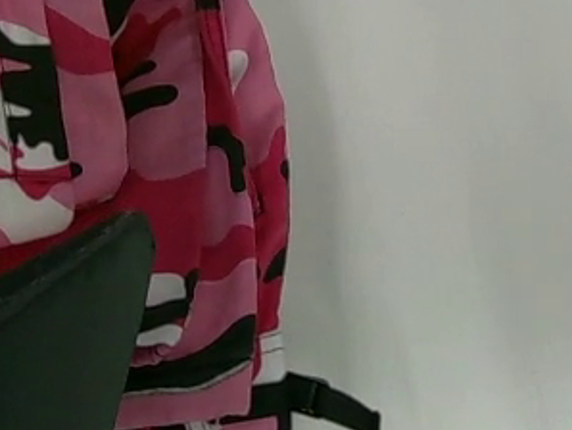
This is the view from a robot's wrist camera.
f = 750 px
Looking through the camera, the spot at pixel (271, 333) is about 0.361 m away.
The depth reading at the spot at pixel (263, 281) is 0.365 m.
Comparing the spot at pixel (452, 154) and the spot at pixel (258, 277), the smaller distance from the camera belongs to the spot at pixel (258, 277).
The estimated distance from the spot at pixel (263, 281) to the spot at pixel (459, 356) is 0.164 m.
